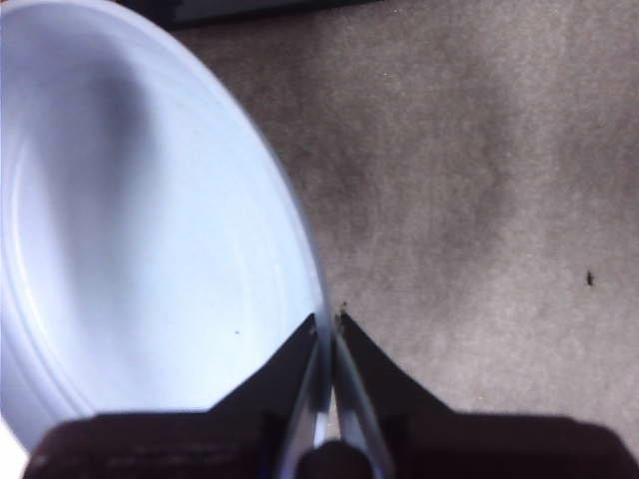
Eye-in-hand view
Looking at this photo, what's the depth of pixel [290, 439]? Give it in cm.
In this image, the depth of pixel [290, 439] is roughly 7.8cm.
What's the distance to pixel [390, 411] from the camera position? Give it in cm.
Measured from the camera, pixel [390, 411] is 7.9cm away.
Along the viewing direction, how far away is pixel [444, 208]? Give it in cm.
The estimated depth of pixel [444, 208] from the camera is 20.6cm.
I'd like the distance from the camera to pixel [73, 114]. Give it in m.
The estimated depth of pixel [73, 114] from the camera is 0.167m.
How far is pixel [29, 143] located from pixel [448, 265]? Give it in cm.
Pixel [29, 143] and pixel [448, 265] sit about 18.1cm from each other.
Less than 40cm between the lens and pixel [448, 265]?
Yes
